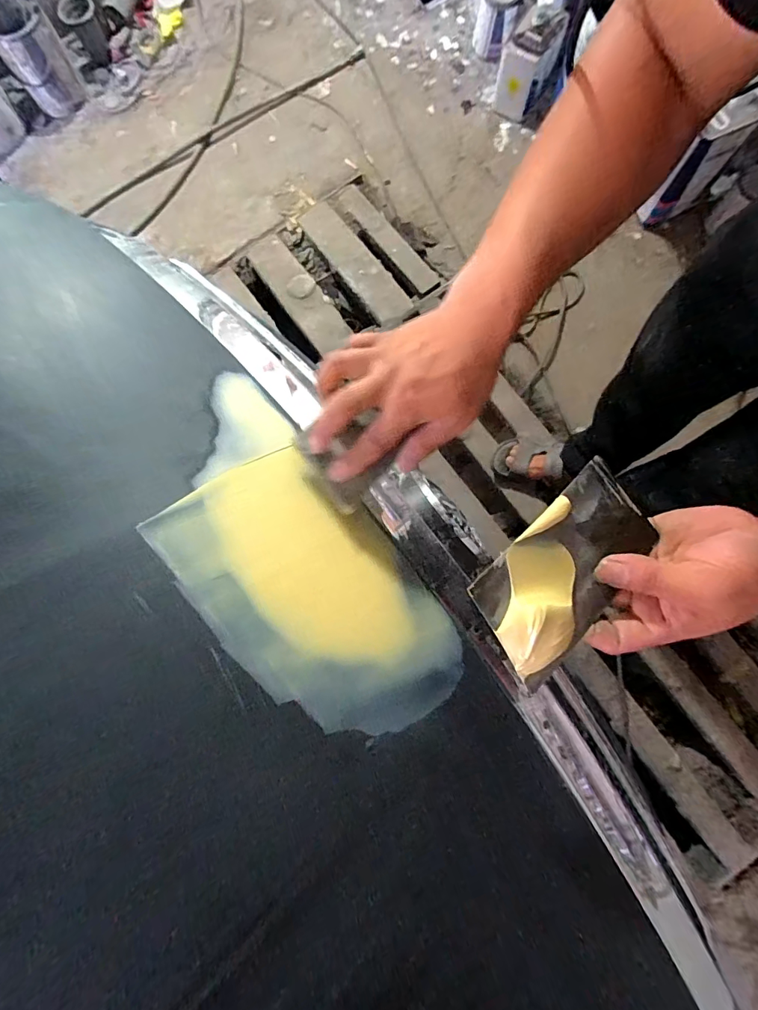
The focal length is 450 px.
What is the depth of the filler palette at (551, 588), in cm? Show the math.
Edge pixels: (636, 506), (500, 644)
Actual size ~ 12.0 cm
Size in pixels = sqrt((636 - 500)**2 + (644 - 506)**2) = 194 px
Distance = focal length * actual size / size in pixels = 450 * 12.0 / 194 = 27.8 cm
